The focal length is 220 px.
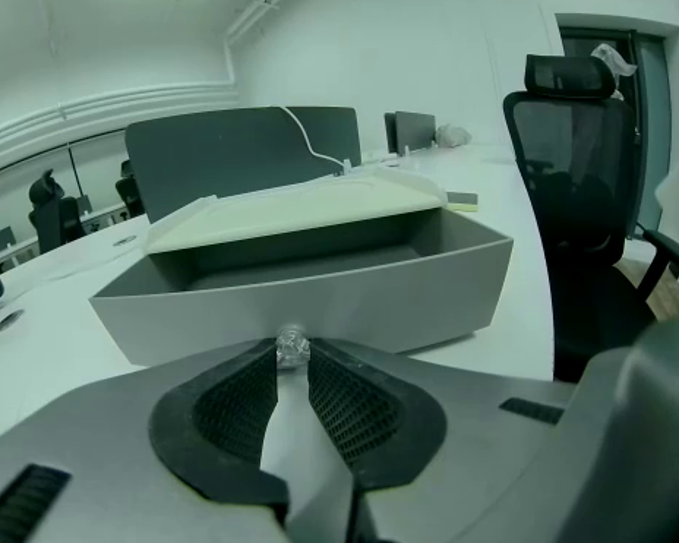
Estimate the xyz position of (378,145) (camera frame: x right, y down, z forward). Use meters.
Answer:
(0.453, -1.298, 2.111)

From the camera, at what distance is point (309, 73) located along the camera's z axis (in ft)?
6.53

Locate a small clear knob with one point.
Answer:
(291,343)

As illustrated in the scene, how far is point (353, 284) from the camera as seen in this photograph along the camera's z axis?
0.298 feet

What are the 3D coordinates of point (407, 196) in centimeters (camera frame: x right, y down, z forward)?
(5.3, -5.5, 16.2)

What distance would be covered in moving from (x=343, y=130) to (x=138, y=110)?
10.338 feet

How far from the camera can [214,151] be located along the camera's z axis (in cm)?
40.4

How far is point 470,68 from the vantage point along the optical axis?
1.29m

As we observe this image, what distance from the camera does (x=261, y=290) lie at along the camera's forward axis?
85 mm

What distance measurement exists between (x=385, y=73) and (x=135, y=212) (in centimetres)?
311.1

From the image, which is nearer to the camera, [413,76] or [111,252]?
[111,252]

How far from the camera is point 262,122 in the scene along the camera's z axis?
1.543 feet

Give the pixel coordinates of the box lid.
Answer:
(291, 210)

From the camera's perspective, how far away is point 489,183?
0.46 m

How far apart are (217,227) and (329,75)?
2.77 m

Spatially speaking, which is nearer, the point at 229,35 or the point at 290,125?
the point at 290,125

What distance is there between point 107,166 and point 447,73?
4.15 metres

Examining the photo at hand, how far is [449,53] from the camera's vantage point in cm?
129.3

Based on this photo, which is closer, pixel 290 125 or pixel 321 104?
pixel 290 125
